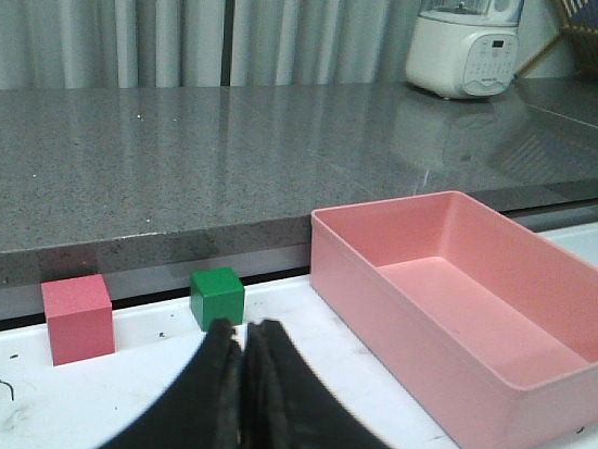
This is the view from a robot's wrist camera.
Guess the length of the pink cube located at (75, 303). In cm, please. Answer in JSON. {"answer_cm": 8.1}
When you look at this photo, can you tell me which of the two, the pink bin located at (479, 312) or the pink cube located at (75, 303), is positioned farther away from the camera that took it? Answer in JSON. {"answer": "pink bin"}
